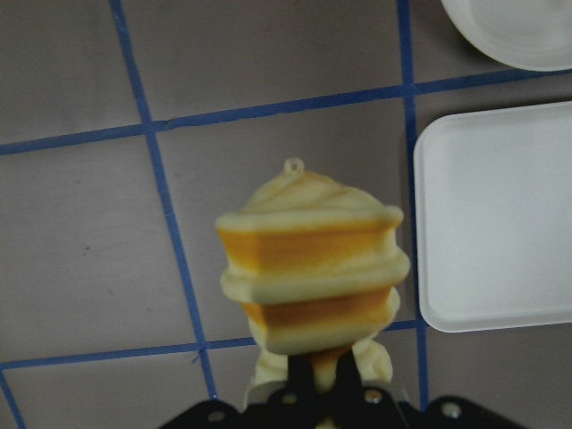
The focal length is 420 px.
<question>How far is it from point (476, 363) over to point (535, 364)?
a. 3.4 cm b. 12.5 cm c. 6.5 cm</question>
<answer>c.</answer>
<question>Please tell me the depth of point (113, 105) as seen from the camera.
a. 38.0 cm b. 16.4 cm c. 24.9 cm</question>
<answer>a.</answer>
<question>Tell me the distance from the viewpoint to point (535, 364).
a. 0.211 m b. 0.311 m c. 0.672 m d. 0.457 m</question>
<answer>d.</answer>
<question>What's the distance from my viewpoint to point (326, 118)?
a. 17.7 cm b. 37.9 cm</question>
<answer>b.</answer>
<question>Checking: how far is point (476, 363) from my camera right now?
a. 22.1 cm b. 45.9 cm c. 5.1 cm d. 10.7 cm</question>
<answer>b.</answer>
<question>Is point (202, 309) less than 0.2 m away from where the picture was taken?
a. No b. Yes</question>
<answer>a.</answer>
